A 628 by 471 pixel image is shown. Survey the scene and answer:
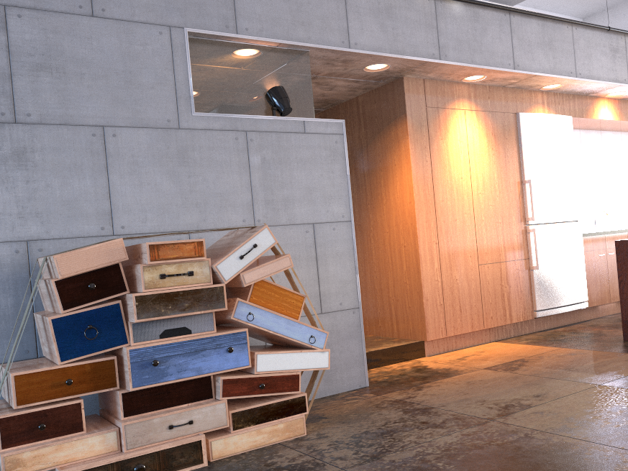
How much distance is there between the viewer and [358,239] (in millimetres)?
6905

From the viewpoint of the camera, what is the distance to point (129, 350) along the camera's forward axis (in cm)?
335

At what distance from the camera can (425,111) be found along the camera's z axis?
20.5 ft

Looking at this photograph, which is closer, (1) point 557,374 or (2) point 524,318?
(1) point 557,374

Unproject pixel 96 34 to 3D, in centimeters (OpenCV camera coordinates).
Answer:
(-138, -127, 414)

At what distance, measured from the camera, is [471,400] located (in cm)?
429

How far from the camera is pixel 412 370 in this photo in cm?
551

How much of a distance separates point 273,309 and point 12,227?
160 cm

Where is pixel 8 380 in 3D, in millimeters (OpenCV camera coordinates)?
(-1524, 726, 3217)

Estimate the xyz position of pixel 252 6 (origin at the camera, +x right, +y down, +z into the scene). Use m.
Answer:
(-0.45, -1.68, 4.76)

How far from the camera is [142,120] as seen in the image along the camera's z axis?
425 centimetres

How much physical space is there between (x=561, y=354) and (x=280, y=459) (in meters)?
3.19

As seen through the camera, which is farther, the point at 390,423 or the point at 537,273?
the point at 537,273

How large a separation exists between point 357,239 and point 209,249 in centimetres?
309

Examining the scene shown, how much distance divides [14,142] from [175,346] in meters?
1.57

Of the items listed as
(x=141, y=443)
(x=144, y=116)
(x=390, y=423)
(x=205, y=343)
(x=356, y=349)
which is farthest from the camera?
(x=356, y=349)

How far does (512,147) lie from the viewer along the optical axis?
22.7 feet

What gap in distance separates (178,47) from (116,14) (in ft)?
1.41

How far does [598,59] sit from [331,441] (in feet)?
18.2

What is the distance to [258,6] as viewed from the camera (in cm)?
478

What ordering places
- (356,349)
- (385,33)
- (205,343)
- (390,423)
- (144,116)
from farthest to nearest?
(385,33) > (356,349) > (144,116) > (390,423) > (205,343)

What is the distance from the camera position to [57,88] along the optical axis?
3.99 m

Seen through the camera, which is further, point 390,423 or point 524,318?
point 524,318
